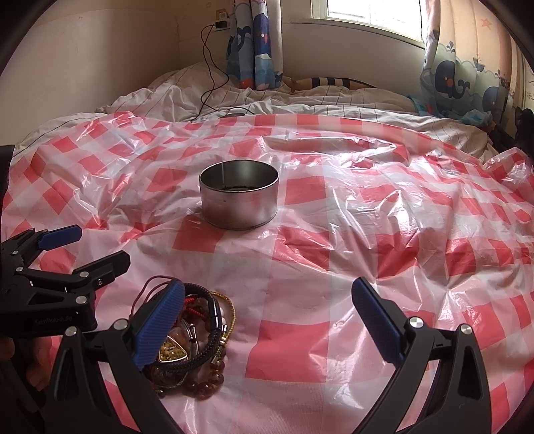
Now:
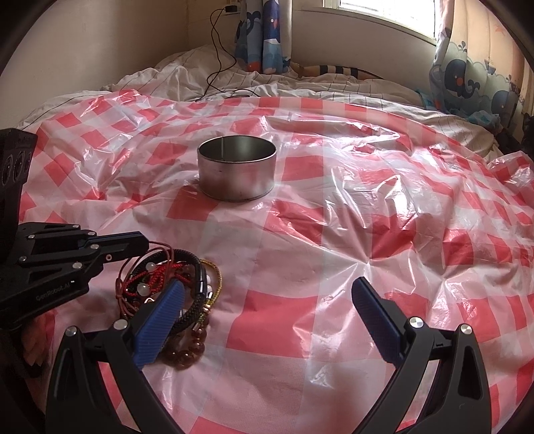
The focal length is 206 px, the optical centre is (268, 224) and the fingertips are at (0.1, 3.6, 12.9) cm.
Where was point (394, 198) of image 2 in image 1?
[396, 215]
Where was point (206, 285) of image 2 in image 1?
[220, 319]
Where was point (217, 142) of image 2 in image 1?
[217, 168]
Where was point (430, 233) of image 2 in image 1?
[433, 247]
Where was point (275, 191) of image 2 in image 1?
[279, 216]
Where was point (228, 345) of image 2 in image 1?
[247, 375]
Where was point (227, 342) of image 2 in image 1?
[246, 372]
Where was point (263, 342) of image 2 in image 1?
[281, 370]
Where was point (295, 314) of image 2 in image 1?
[309, 341]
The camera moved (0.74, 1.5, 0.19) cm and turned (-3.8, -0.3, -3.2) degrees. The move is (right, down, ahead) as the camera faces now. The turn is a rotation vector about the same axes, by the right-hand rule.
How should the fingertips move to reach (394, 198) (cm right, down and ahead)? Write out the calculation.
In image 1: (396, 215)
Lens distortion: too large to triangulate
Depth by eye ≈ 21.4 cm
Right of the camera ≈ 15.3 cm
Down from the camera ≈ -3.1 cm
Offset = (right, down, depth) − fingertips = (15.3, -3.1, 21.4) − (0.1, 3.6, 12.9) = (15.2, -6.7, 8.5) cm
Would closing now pinch that exact spot? no
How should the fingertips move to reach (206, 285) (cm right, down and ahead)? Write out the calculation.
In image 1: (220, 319)
Lens distortion: too large to triangulate
Depth by eye ≈ 14.3 cm
Right of the camera ≈ -4.6 cm
Down from the camera ≈ 4.6 cm
Offset = (right, down, depth) − fingertips = (-4.6, 4.6, 14.3) − (0.1, 3.6, 12.9) = (-4.7, 1.0, 1.4) cm
Would closing now pinch that exact spot? maybe
